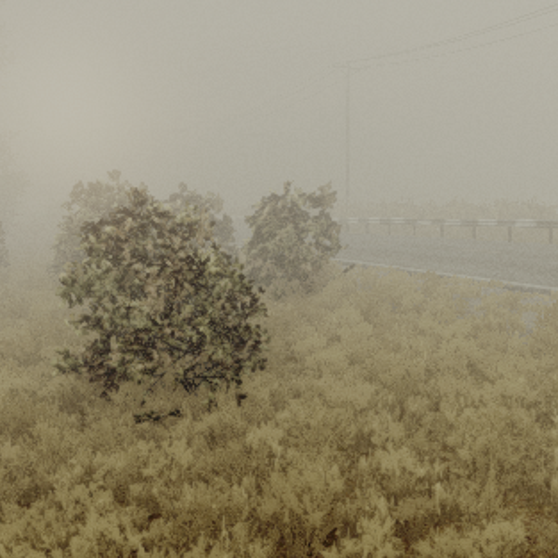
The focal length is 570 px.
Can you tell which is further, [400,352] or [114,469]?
[400,352]

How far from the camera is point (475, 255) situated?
18373 mm

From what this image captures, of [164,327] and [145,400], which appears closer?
[164,327]

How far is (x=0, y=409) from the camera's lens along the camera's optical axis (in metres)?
7.04

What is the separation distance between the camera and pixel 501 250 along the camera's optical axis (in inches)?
755

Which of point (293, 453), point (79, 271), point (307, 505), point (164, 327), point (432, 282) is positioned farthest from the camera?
point (432, 282)

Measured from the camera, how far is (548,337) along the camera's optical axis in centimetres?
823

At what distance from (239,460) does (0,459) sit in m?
2.92

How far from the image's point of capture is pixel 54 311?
46.6 feet

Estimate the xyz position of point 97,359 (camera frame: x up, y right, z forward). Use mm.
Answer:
(-1071, -2400, 7763)

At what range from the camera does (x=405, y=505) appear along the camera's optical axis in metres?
4.61

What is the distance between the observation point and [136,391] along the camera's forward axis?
7.56m

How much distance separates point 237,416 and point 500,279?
10.3m

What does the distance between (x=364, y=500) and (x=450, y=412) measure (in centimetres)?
134

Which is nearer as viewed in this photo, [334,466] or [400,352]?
[334,466]

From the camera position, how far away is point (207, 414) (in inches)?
255

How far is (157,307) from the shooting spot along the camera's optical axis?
7.53 m

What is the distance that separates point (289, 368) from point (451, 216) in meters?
22.4

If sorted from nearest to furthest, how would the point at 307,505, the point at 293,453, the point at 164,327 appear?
the point at 307,505, the point at 293,453, the point at 164,327

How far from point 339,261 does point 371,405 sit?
13797 millimetres

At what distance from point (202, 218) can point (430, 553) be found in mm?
5849

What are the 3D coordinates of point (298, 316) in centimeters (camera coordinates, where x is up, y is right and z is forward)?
(-80, 44, 1205)

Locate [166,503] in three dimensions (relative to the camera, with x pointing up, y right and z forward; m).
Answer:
(-2.04, -1.01, 5.28)
